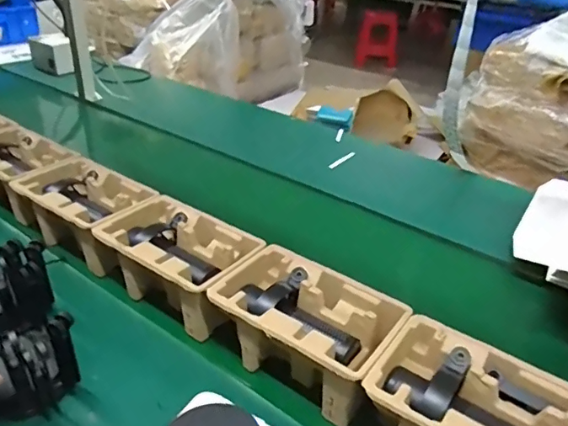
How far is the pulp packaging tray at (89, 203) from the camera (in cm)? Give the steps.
Edge pixels: (8, 195), (116, 259)
Physical size ≈ 22.3 cm
Size in pixels = sqrt((116 - 8)^2 + (259 - 195)^2) = 126 px
Focal length ≈ 500 px
Distance from the camera = focal length * physical size / size in pixels = 500 * 22.3 / 126 = 88.5 cm
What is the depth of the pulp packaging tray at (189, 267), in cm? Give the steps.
Edge pixels: (93, 228), (265, 244)
Physical size ≈ 26.7 cm
Size in pixels = sqrt((265 - 93)^2 + (244 - 228)^2) = 173 px
Distance from the camera = focal length * physical size / size in pixels = 500 * 26.7 / 173 = 77.2 cm
